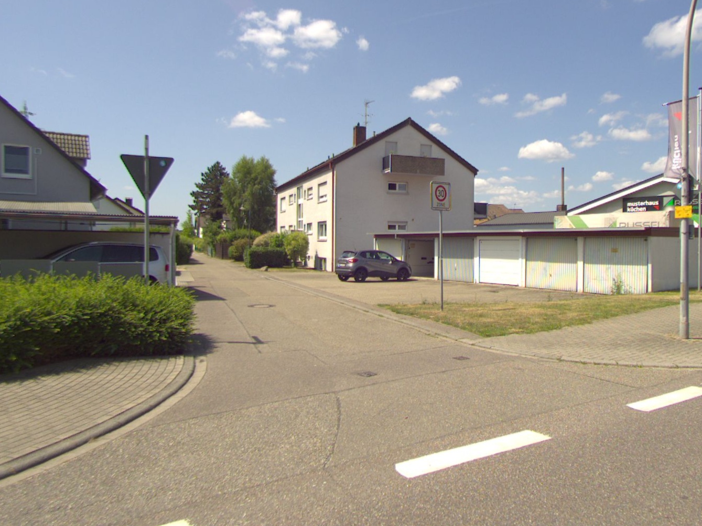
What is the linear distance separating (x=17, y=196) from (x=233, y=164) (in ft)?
145

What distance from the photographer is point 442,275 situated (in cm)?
2680

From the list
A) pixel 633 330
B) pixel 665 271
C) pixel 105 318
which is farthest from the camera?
pixel 665 271

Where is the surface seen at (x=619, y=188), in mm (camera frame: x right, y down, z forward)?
(17512, -4625, 32820)

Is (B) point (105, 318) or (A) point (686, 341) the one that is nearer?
(B) point (105, 318)

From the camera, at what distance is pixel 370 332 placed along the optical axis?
9916 millimetres

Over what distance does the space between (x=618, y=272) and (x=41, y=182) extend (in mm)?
24348

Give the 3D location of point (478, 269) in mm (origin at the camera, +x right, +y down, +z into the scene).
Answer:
(6136, 280, 24719)

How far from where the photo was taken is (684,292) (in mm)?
16364

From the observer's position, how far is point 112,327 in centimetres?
741

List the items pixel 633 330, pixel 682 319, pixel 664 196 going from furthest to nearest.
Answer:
pixel 664 196, pixel 682 319, pixel 633 330

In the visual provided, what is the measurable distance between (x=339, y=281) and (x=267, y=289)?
5.64m

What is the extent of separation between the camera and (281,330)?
10.2m

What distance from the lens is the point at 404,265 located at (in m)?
26.6

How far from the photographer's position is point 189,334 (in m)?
9.49

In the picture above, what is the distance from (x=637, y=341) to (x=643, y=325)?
1.98m

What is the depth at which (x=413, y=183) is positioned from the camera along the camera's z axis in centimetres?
3709

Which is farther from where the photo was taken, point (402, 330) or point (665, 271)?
point (665, 271)

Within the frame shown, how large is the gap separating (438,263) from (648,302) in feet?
45.8

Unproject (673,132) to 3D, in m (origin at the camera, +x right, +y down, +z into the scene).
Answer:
(12.23, -4.77, 18.93)

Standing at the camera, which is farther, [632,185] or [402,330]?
[632,185]

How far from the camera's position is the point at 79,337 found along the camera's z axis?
7232 mm

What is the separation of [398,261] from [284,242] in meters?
14.2
